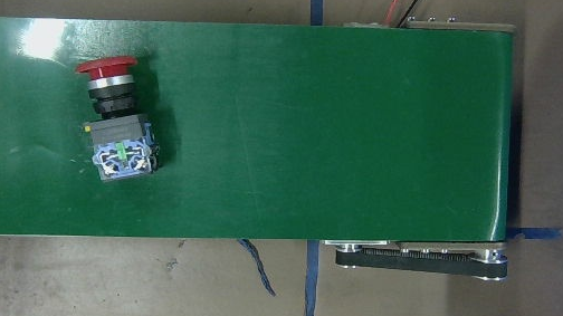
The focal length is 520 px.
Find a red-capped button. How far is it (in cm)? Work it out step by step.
Position in the image: (108, 67)
Edge pixels: (80, 72), (136, 62)
Size in pixels = sqrt((136 - 80)^2 + (72 - 62)^2) = 57 px
Actual size ≈ 3.6 cm
Distance from the camera = focal length * actual size / size in pixels = 520 * 3.6 / 57 = 32.8 cm
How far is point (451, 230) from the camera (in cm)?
37.1
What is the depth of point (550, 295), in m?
0.450
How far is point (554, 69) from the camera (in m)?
0.438
